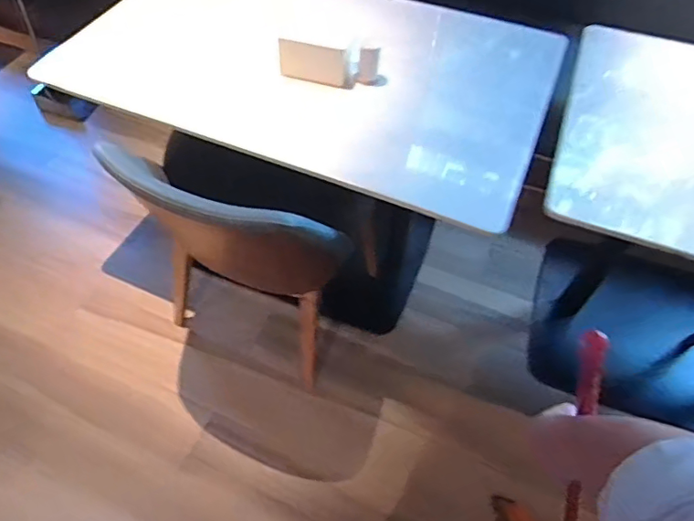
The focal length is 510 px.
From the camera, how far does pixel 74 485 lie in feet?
4.784

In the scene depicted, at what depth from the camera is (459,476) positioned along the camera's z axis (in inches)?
61.03

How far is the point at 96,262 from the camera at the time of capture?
1.897 metres

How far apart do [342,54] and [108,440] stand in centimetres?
130.3

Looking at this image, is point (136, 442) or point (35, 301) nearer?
point (136, 442)

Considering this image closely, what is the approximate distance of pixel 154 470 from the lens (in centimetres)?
146.8

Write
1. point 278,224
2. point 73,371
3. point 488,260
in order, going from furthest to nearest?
1. point 488,260
2. point 73,371
3. point 278,224

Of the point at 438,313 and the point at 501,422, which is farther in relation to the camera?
the point at 438,313

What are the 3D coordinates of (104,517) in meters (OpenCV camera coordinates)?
(-0.679, 0.720, 1.403)

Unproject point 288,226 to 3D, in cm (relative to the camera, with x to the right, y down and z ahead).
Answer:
(-11.5, -6.6, 98.9)

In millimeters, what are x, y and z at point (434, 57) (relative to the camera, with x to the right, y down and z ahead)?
(307, -721, 1850)

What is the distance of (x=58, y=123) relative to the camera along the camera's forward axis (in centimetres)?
249.1

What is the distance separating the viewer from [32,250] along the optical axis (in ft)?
6.338

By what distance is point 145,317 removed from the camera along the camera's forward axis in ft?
5.775

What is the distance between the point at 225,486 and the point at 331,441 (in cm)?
34.4

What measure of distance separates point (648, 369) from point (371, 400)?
0.988 meters

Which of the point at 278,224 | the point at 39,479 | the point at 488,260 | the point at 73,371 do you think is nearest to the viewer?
the point at 278,224

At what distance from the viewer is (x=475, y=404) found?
160.3cm

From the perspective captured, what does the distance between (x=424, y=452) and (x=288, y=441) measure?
418 mm

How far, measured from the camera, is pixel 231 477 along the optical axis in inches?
57.60

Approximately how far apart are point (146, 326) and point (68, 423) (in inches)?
14.92

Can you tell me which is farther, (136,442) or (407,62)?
(407,62)

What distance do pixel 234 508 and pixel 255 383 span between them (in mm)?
369
